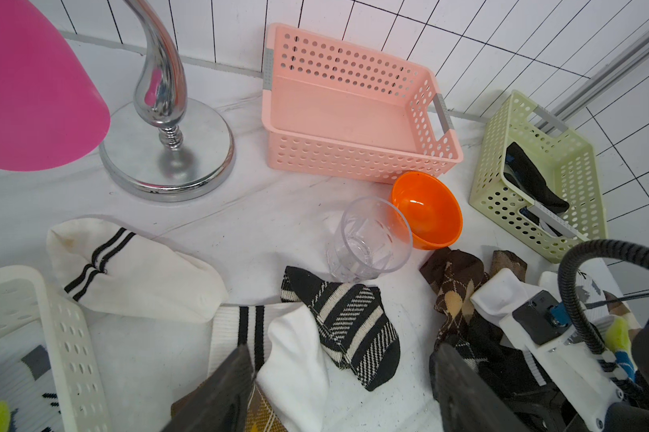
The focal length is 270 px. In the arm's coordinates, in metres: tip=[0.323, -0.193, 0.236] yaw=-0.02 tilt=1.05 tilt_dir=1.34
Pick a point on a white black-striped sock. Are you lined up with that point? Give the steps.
White black-striped sock: at (357, 330)
Going straight down, the gripper lands at: (266, 369)
Offset right in the picture ≈ 0.096 m
Offset up in the picture ≈ 0.036 m
Picture right, in the arm's axes = (cos(yaw), sin(yaw)) = (cos(-0.02), sin(-0.02)) = (1.000, -0.020)
Picture up, in the arm's axes = (-sin(yaw), cos(yaw)) = (0.020, 1.000)
Move = offset right × picture right + offset up × picture up = 0.096 × (1.000, -0.020) + 0.036 × (0.020, 1.000) = (0.097, 0.034) m
Goal = tip + move = (0.323, -0.193) + (0.097, 0.034) = (0.420, -0.159) m
Distance to move = √(0.097² + 0.034²) = 0.103 m
Lined up (within 0.02 m)? 0.103 ≥ 0.02, so no
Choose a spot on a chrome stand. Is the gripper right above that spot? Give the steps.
Chrome stand: at (167, 168)
Going straight down, the gripper lands at: (266, 369)
Offset right in the picture ≈ -0.134 m
Offset up in the picture ≈ 0.189 m
Picture right, in the arm's axes = (cos(yaw), sin(yaw)) = (cos(-0.02), sin(-0.02)) = (1.000, -0.020)
Picture up, in the arm's axes = (-sin(yaw), cos(yaw)) = (0.020, 1.000)
Move = offset right × picture right + offset up × picture up = -0.134 × (1.000, -0.020) + 0.189 × (0.020, 1.000) = (-0.130, 0.192) m
Goal = tip + move = (0.323, -0.193) + (-0.130, 0.192) = (0.193, -0.001) m
Distance to move = √((-0.130)² + 0.192²) = 0.232 m
Lined up (within 0.02 m)? 0.232 ≥ 0.02, so no
